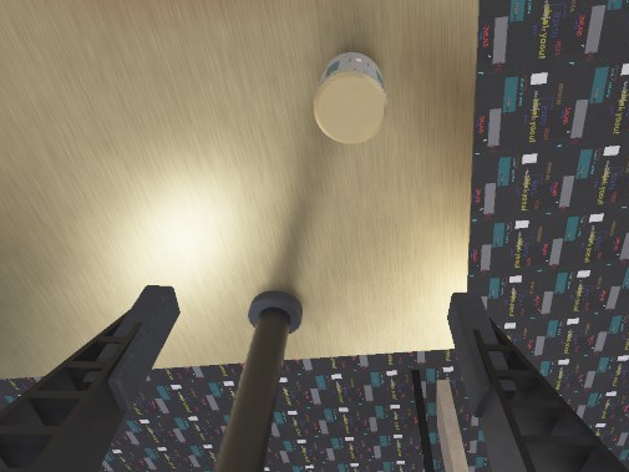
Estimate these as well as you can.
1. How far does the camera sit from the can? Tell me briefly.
Its depth is about 0.386 m.
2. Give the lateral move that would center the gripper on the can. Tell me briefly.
I'd say 0.007 m right.
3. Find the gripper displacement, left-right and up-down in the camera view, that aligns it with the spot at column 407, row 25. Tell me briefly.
Adjust 0.072 m right and 0.029 m up.
